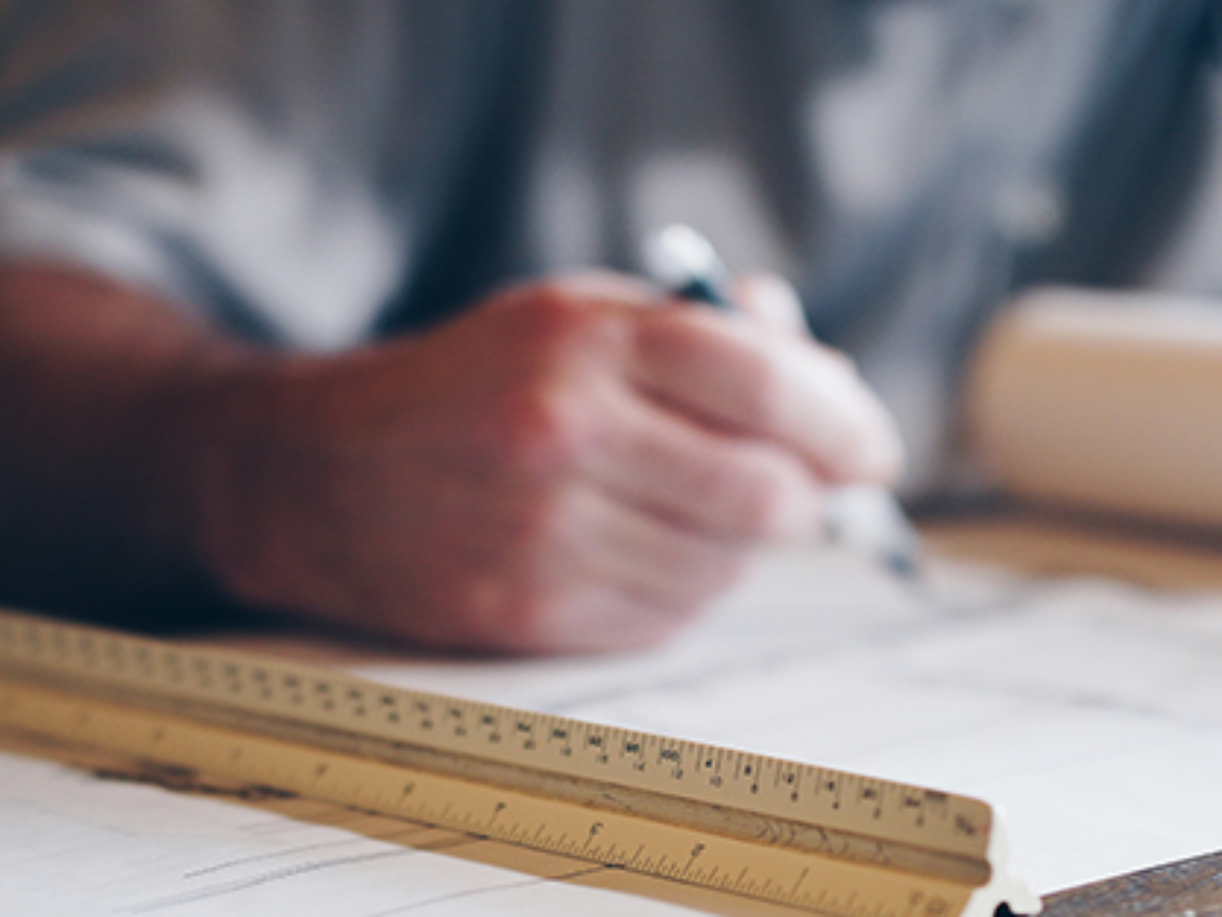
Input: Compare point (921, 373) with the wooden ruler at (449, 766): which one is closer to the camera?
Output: wooden ruler at (449, 766)
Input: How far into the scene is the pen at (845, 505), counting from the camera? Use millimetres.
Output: 608
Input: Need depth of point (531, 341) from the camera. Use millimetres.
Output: 511
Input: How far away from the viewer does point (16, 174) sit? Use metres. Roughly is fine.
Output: 0.64
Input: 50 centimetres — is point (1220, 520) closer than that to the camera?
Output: No
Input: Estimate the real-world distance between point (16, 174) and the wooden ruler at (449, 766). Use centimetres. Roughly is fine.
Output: 30
